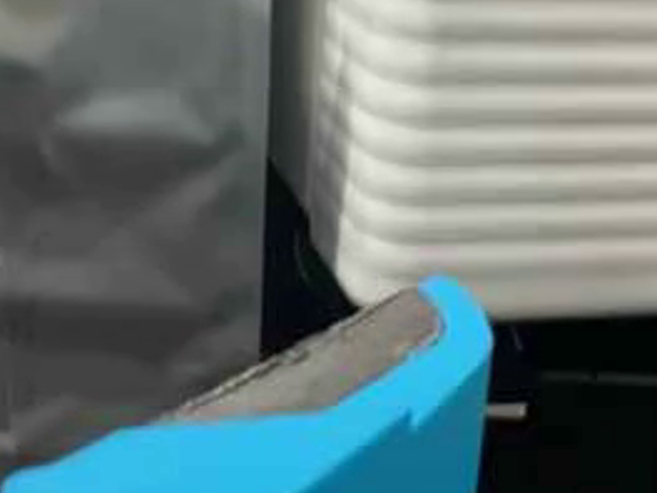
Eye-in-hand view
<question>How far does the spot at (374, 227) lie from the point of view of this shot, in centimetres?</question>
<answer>Approximately 20.2 cm.</answer>
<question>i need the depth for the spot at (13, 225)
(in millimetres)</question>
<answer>The camera is 202 mm from the spot at (13, 225).</answer>
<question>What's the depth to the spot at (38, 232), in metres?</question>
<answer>I'd estimate 0.203 m.</answer>
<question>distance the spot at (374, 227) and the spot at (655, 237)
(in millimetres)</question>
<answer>Best guess: 53 mm.</answer>
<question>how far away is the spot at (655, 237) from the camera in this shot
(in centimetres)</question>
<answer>The camera is 20.6 cm from the spot at (655, 237).</answer>
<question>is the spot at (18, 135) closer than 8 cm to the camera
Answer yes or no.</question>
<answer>No</answer>
